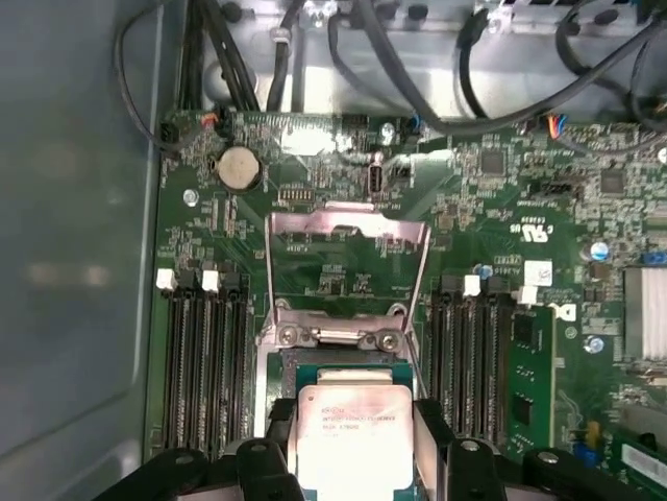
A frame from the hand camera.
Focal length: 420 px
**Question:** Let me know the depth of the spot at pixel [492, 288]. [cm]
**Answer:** Estimated at 17.8 centimeters.

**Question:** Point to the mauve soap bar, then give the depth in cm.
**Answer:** I'd need a view that shows the mauve soap bar, and this one doesn't.

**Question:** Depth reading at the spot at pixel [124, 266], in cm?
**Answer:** I'd estimate 17.8 centimeters.

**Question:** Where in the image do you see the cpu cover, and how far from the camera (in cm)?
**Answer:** [348, 215], 19.7 centimeters

